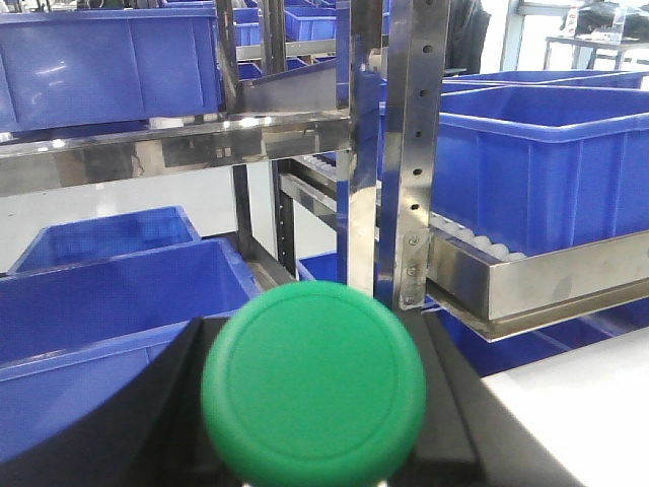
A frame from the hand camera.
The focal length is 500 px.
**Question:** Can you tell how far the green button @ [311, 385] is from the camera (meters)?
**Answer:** 0.080 meters

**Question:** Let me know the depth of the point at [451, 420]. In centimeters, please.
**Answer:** 7.9 centimeters

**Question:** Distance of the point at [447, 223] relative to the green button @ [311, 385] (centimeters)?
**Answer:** 73.7 centimeters

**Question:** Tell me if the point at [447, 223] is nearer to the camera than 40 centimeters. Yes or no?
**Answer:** no

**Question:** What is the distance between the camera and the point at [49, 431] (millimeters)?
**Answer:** 570 millimeters

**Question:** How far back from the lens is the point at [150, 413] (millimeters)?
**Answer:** 79 millimeters

